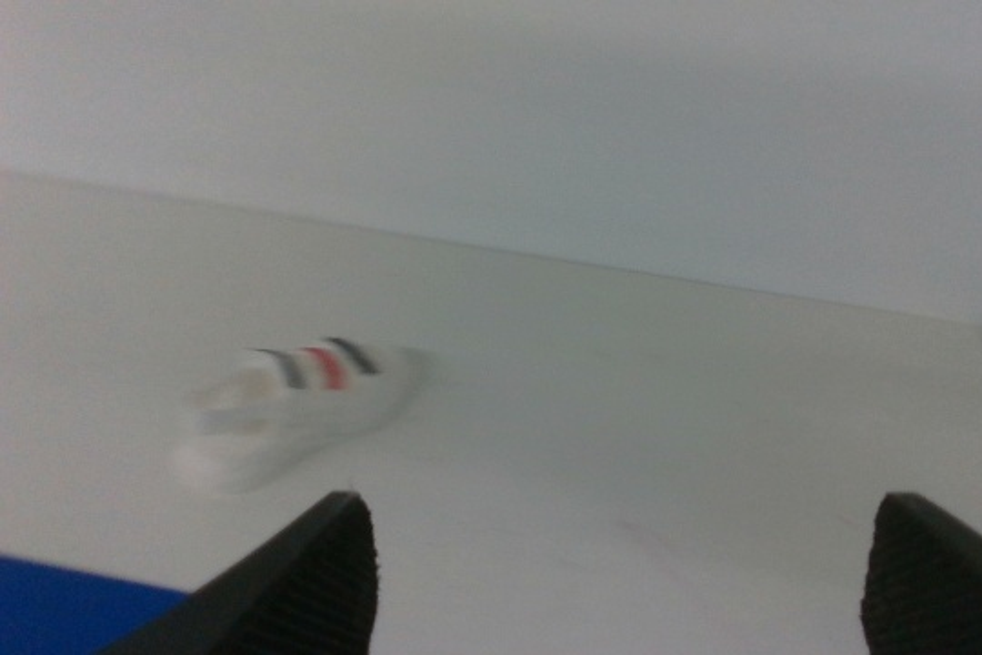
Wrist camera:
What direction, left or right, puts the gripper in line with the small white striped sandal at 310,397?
Left.
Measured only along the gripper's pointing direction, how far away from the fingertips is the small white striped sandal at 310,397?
31.8 cm.
